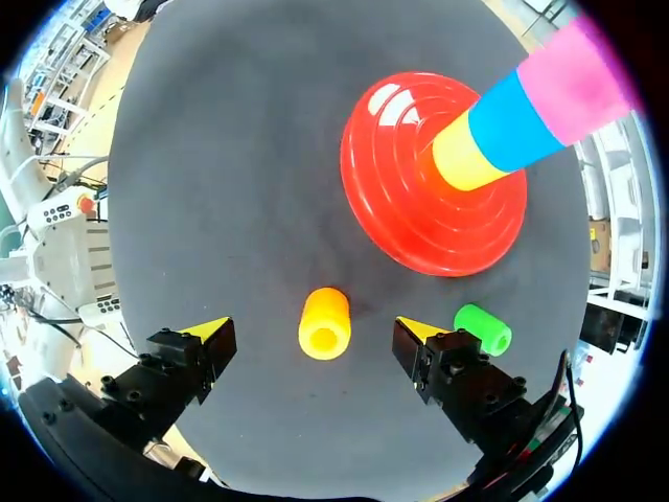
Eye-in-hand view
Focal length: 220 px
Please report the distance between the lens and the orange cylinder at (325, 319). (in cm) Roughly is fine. about 10 cm
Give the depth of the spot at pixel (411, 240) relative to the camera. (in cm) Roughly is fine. about 13 cm
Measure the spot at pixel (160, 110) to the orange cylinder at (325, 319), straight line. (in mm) about 265 mm
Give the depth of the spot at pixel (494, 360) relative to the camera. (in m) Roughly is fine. about 0.15 m
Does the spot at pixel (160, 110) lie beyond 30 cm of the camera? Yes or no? no
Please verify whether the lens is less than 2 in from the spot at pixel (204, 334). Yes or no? no
